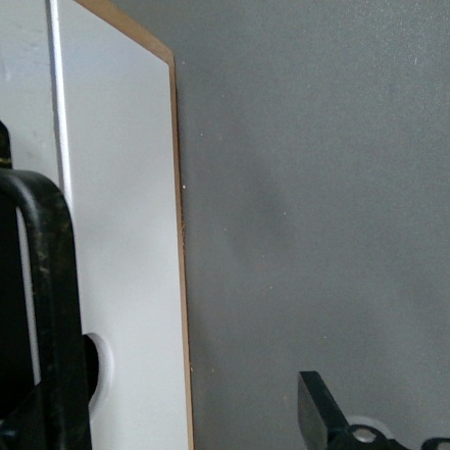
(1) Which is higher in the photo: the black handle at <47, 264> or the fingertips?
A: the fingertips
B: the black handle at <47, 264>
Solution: B
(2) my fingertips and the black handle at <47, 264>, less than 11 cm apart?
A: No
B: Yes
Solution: B
